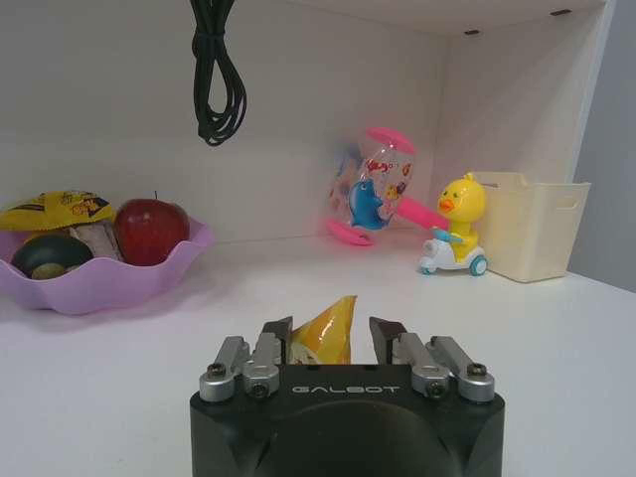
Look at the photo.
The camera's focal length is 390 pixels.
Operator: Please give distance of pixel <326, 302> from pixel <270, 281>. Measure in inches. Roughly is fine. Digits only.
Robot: 3
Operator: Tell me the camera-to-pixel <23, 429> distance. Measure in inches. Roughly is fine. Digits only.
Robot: 8
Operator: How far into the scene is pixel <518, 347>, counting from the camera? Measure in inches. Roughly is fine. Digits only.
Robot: 13
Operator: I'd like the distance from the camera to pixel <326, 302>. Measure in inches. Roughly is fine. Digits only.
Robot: 15
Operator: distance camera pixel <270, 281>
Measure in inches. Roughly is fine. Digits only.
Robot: 17
